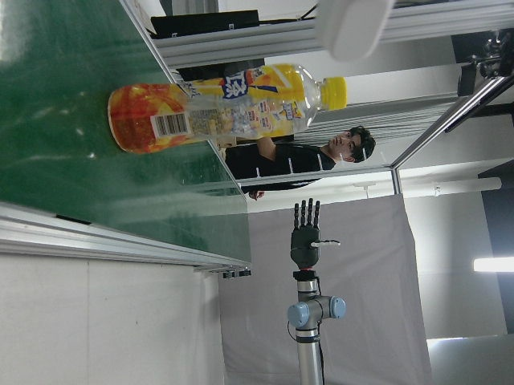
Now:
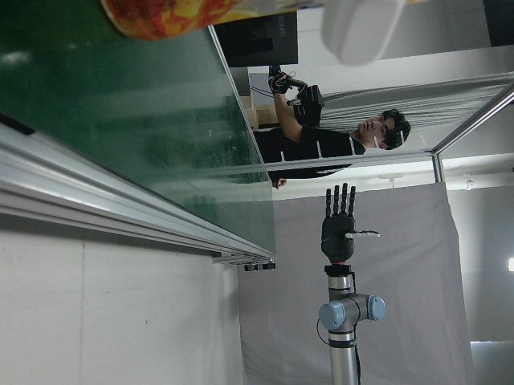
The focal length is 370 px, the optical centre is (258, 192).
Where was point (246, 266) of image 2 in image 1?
[224, 274]
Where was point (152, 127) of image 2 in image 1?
[144, 195]
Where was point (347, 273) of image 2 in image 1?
[313, 277]
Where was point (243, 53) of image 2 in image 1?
hidden
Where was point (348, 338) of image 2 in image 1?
[312, 334]
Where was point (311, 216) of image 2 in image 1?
[284, 226]
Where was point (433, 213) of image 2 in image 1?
[392, 222]
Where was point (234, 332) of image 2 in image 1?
[215, 334]
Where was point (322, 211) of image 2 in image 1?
[292, 222]
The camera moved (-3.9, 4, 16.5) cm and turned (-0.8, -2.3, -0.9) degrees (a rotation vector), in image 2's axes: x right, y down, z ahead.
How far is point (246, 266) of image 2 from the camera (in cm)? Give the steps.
Same point in image 1: (224, 274)
Lens distortion: small
Corrected for the turn = (224, 274) rotated by (0.8, 2.3, 0.9) degrees = (238, 268)
Shift in x = 238 - 246 = -8 px, too small to triangulate
Estimated depth ~ 132.7 cm
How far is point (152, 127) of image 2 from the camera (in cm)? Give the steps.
Same point in image 1: (144, 195)
Lens distortion: small
Corrected for the turn = (144, 195) rotated by (0.8, 2.3, 0.9) degrees = (160, 188)
Shift in y = 188 - 127 = 61 px
Pixels from centre = 188 - 192 = -4 px
Depth = (focal length * move down - pixels from centre * move ahead) / shift = (370 * 4 - (-4) * 16.5) / 61 = (1480 - (-66)) / 61 = 1546 / 61 = 25.3 cm
